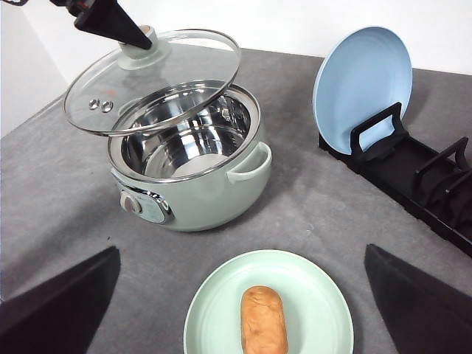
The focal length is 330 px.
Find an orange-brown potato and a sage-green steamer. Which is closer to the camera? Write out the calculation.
Orange-brown potato: pixel (265, 319), depth ≈ 36.8 cm
Sage-green steamer: pixel (200, 200), depth ≈ 45.8 cm
Depths: 36.8 < 45.8
Closer: orange-brown potato
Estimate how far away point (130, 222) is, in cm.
57.2
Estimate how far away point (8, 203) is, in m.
0.656
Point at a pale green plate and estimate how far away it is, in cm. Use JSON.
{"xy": [214, 318], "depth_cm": 43.1}
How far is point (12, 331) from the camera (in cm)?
6.6
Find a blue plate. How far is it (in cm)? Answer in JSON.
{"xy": [365, 77], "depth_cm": 55.2}
